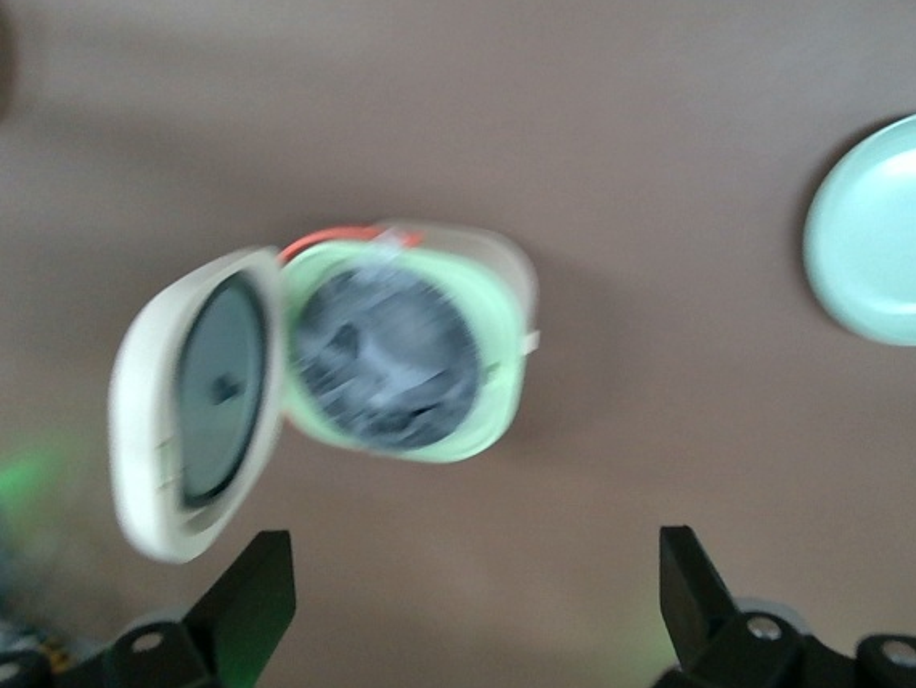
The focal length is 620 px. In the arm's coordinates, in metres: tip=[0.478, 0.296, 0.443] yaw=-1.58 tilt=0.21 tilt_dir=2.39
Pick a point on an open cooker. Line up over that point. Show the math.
Open cooker: pixel (402, 348)
Where the gripper would land: (580, 231)
Gap right in the picture ≈ -0.114 m
Gap up in the picture ≈ -0.051 m
Picture right, in the arm's axes = (cos(yaw), sin(yaw)) = (cos(-1.58), sin(-1.58)) = (-0.009, -1.000)
Picture up, in the arm's axes = (-sin(yaw), cos(yaw)) = (1.000, -0.009)
Move = gap right × picture right + gap up × picture up = -0.114 × (-0.009, -1.000) + (-0.051) × (1.000, -0.009) = (-0.050, 0.114) m
Target = tip + move = (0.478, 0.296) + (-0.050, 0.114) = (0.428, 0.410) m
Distance to move = √((-0.050)² + 0.114²) = 0.124 m
Lined up before the move (within 0.02 m)? 0.124 ≥ 0.02, so no
